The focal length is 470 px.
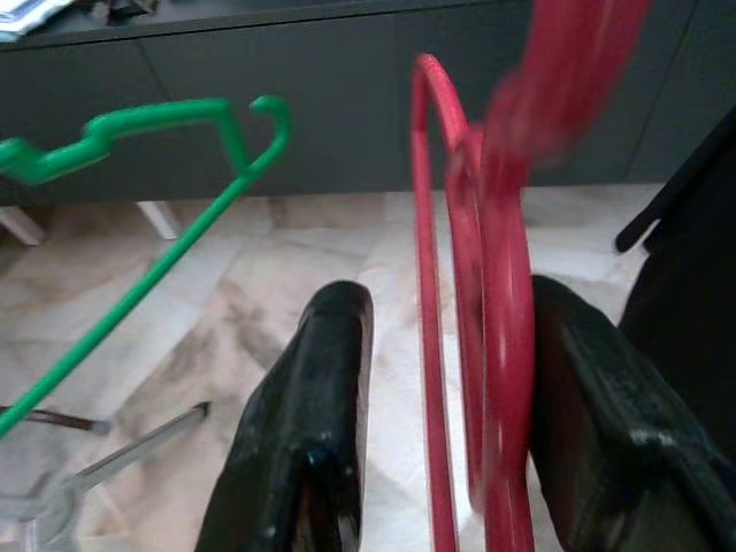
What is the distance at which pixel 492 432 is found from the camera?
0.239 feet

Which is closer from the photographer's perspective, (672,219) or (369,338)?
(369,338)

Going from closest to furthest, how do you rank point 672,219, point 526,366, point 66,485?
point 526,366
point 672,219
point 66,485

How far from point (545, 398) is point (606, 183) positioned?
893 mm

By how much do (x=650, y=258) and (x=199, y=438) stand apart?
803mm

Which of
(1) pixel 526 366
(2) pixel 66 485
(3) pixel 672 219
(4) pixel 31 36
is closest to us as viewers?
(1) pixel 526 366

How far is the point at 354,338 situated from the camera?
0.07 meters

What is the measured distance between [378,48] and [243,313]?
0.63 metres

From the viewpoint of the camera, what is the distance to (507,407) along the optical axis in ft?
0.23

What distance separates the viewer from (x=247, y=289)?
1.07m

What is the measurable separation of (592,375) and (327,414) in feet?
0.12

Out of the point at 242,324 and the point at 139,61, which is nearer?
the point at 139,61

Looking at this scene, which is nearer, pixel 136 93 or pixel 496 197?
pixel 496 197

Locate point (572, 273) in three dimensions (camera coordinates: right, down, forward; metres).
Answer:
(0.437, 0.008, 0.991)

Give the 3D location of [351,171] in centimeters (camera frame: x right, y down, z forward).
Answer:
(-3.1, -17.9, 85.2)

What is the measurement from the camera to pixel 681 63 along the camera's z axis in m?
0.66

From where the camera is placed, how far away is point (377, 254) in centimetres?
108.4

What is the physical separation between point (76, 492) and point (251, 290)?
0.56 metres

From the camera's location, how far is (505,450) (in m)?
0.07

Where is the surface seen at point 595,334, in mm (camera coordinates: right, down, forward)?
(32, 9, 66)

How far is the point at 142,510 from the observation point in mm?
809

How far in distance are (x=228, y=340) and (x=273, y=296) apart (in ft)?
0.45

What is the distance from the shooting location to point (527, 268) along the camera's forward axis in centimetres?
7.3
